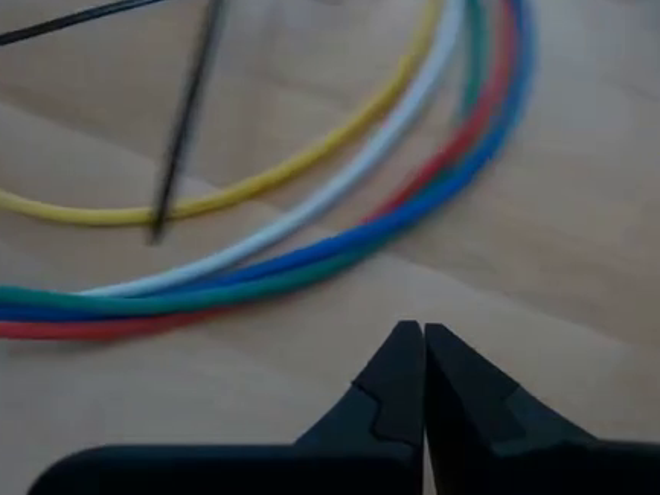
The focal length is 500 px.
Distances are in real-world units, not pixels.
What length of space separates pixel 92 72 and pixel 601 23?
0.640 ft

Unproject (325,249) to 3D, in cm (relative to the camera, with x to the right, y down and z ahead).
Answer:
(-0.1, 0.1, 15.4)

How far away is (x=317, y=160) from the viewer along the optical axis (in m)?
0.171

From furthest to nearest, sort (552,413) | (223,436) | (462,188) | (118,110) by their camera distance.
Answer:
1. (118,110)
2. (462,188)
3. (223,436)
4. (552,413)

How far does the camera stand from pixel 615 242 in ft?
0.490

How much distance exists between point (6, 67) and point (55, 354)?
0.119m

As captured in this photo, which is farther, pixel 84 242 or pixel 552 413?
pixel 84 242

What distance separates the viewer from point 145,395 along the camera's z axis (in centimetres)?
14.3

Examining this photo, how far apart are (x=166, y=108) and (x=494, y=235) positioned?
0.123m

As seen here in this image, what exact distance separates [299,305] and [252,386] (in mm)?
27

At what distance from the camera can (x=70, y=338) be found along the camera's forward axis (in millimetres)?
152

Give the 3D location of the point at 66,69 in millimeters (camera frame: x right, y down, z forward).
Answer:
(-100, -68, 197)

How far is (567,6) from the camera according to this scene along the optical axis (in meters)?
0.191

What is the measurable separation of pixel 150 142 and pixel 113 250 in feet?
0.136

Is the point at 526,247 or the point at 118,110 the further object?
the point at 118,110

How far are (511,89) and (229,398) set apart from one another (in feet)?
0.461

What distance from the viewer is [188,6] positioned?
0.676 feet

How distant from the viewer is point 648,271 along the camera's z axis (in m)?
0.144

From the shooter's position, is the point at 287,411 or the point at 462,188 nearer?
the point at 287,411

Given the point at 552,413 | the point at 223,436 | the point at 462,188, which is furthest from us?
the point at 462,188

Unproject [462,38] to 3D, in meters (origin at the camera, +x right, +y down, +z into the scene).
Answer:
(0.051, -0.079, 0.188)

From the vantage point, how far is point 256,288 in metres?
0.151

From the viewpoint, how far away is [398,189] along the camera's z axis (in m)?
0.163
